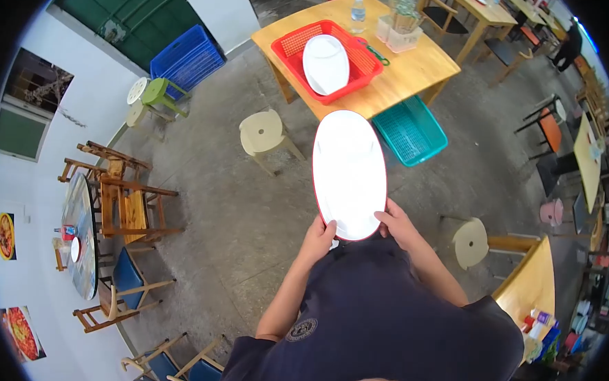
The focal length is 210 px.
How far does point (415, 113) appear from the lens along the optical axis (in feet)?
3.195

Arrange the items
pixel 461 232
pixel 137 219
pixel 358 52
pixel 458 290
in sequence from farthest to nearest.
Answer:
pixel 137 219, pixel 461 232, pixel 358 52, pixel 458 290

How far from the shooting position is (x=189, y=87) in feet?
5.995

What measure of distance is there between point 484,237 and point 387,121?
864mm

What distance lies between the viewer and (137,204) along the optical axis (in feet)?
4.146

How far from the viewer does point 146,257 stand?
5.268 feet

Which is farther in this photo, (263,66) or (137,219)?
(263,66)

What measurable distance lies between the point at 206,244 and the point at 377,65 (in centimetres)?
162.4

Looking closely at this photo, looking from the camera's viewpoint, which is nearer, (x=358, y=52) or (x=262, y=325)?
(x=262, y=325)

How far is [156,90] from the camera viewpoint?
132.3 centimetres

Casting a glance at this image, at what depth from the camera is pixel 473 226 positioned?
87.9 cm

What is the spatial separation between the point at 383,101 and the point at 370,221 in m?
0.518

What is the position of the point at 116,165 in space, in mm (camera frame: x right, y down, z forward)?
(-1694, -261, 1354)

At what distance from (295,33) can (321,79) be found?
0.269m

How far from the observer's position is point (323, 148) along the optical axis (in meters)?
0.539

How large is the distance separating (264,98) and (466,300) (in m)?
1.830

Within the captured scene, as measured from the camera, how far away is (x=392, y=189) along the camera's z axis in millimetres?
1468

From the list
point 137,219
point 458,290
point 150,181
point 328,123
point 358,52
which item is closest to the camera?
point 458,290

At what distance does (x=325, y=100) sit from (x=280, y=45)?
344mm

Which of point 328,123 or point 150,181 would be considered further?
point 150,181

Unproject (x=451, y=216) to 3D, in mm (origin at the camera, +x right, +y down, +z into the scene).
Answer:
(1134, 180, 1343)

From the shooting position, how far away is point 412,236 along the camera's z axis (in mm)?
422

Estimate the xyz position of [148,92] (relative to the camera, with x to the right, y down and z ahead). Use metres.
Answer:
(-1.357, -0.879, 1.345)
